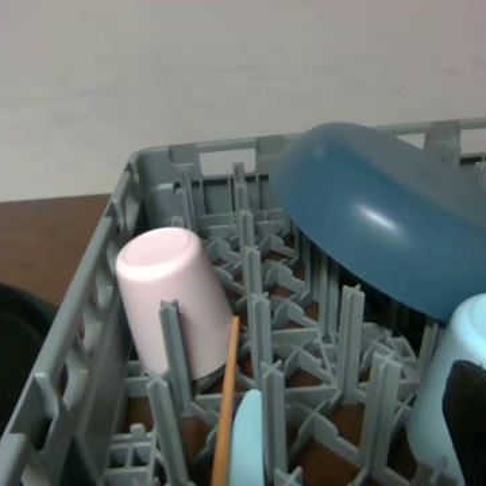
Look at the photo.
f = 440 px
### Forward gap along the gripper's axis between gripper tips and the pink cup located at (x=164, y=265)? Round it.
16 centimetres.

### Where is the pink cup left-right relative to the gripper fingers, and how far? Round it.
Left by 4 centimetres.

### Euclidean distance, fingertips → the chopstick? Round it.
16 centimetres.

